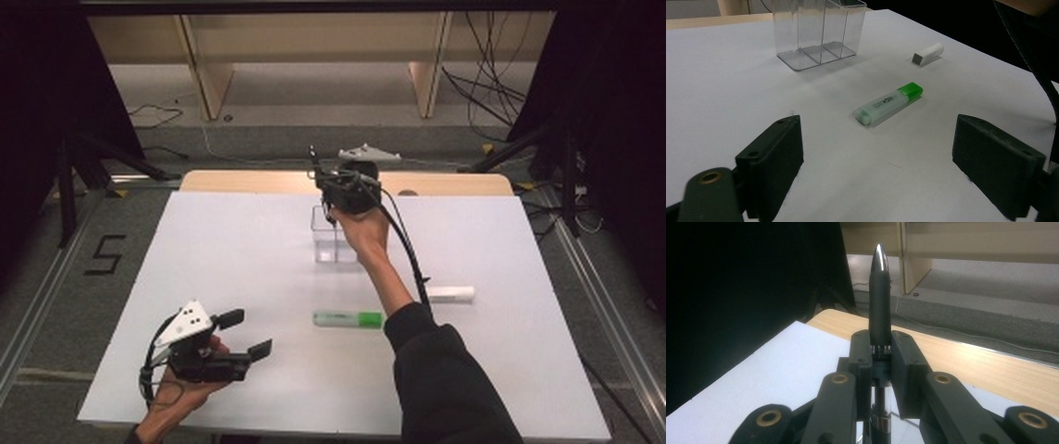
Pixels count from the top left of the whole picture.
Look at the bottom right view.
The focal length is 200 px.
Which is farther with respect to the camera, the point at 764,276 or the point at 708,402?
the point at 764,276

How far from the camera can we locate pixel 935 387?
0.063 metres

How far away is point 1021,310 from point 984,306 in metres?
0.223

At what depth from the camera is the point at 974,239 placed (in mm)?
1279

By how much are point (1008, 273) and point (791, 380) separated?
208.5 centimetres

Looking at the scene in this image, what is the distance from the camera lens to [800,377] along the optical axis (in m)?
0.348

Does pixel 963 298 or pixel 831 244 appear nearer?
pixel 831 244

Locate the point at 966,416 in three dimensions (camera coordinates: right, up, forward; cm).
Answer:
(2.7, -2.2, 5.1)

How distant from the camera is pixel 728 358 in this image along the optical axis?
102.3cm

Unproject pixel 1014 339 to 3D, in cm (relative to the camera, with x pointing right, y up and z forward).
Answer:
(91.5, -3.6, 119.8)

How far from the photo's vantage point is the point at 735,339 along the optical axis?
3.389ft

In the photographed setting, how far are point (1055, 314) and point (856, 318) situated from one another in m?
1.489

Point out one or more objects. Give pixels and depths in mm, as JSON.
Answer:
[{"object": "black pen", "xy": [880, 300], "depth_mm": 86}]

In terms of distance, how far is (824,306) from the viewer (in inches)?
60.08

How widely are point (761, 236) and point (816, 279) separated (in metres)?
0.440

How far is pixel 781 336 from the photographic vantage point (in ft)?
1.486

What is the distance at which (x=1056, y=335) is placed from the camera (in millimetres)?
1159
